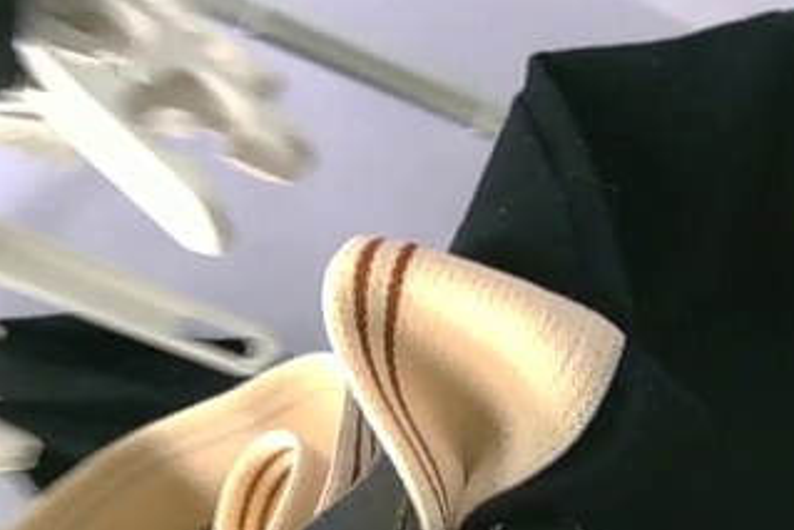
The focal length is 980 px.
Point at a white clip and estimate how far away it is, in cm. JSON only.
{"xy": [133, 68], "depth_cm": 13.4}
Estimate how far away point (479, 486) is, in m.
0.107
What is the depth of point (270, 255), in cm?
55.9
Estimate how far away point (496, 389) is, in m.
0.110
